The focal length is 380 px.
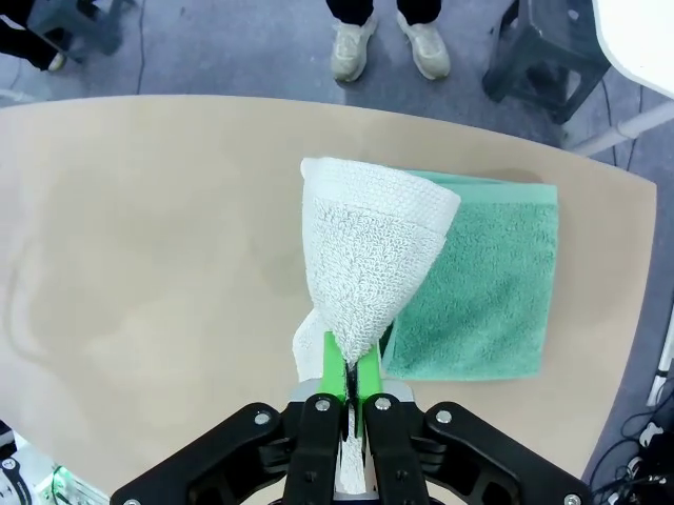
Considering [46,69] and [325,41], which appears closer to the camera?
[325,41]

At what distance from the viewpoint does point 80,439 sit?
0.453m

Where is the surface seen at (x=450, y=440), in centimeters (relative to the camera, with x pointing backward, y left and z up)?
(-9.0, -2.9, -4.7)

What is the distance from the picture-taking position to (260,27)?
1.260 m

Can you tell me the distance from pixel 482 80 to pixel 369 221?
50.28 inches

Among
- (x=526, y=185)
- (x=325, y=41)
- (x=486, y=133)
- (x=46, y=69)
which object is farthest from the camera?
(x=46, y=69)

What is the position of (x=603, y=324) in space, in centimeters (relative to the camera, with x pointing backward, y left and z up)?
(-33.5, -28.2, -6.7)

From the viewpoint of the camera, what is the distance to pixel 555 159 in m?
0.337

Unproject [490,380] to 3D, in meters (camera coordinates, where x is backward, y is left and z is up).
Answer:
(-0.357, -0.154, -0.121)

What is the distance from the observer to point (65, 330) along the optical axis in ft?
1.441

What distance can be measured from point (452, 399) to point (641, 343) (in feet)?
4.282

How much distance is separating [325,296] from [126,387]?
1.393 ft

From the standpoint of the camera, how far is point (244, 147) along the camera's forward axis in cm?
38.4

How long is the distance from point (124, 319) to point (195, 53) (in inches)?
51.41

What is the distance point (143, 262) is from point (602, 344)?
1.718ft

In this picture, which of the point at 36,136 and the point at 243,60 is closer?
the point at 36,136

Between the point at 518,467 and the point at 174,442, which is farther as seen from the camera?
the point at 174,442

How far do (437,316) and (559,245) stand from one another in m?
0.148

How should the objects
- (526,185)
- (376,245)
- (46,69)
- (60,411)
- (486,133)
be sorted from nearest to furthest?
(376,245)
(526,185)
(486,133)
(60,411)
(46,69)

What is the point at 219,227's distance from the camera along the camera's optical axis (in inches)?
15.41

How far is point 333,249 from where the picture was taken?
13.3 cm

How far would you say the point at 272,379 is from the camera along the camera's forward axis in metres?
0.392

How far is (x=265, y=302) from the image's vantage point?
38.8 cm
